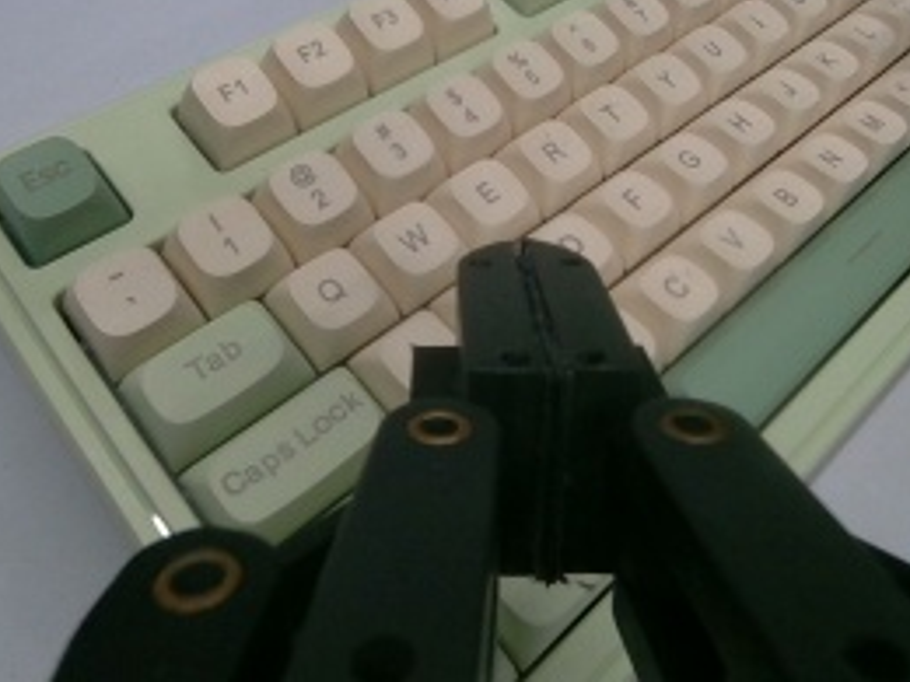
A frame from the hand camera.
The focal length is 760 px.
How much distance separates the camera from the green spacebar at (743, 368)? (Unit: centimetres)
About 13.8cm.

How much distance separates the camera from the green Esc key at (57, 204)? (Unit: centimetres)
About 13.1cm.

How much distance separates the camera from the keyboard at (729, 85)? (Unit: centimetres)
About 18.3cm.

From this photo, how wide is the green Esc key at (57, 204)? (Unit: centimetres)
1.9cm

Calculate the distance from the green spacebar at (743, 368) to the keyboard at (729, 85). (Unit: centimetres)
Best guess: 7.8cm.

